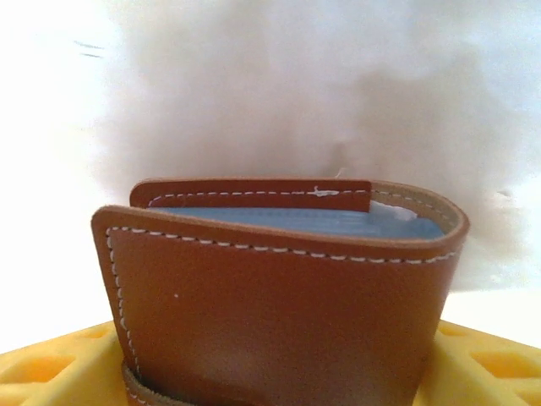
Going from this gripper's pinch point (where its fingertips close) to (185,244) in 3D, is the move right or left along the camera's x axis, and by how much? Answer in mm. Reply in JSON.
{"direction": "left", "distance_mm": 17}

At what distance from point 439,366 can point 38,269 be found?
119 millimetres

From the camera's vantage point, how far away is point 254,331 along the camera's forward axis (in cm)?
6.9

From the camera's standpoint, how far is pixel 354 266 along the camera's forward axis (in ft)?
0.20

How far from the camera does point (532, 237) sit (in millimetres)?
96

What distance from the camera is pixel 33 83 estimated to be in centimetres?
8.5

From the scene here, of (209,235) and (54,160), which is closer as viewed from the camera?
(209,235)

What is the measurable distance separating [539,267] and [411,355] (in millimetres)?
62

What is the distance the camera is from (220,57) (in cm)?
8.1

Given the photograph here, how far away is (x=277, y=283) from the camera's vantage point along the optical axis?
0.06 meters

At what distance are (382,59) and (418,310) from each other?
5.8 cm

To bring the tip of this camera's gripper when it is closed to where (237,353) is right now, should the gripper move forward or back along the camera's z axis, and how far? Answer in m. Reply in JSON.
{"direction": "back", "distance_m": 0.021}

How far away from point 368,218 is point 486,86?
44 millimetres

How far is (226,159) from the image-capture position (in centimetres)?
9.1

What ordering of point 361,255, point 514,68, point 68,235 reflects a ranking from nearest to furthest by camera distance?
1. point 361,255
2. point 514,68
3. point 68,235

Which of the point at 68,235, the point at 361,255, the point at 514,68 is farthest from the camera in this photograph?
the point at 68,235

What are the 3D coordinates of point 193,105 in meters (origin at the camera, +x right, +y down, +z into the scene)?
(-0.020, -0.026, 0.086)

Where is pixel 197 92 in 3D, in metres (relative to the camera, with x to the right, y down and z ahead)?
(-0.019, -0.029, 0.084)

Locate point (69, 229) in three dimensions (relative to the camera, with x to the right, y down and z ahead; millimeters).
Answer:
(-62, 7, 101)

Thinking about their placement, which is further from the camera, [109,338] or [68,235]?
[68,235]

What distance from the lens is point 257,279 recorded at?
6.4 cm

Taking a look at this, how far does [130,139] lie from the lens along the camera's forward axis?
0.294 feet

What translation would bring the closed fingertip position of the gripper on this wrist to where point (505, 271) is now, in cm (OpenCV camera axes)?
(7.2, -1.5, 0.8)

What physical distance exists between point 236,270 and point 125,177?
5.0 cm

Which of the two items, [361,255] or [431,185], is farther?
[431,185]

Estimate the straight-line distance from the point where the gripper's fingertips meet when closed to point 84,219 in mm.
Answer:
65

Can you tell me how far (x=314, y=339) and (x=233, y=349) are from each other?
18 millimetres
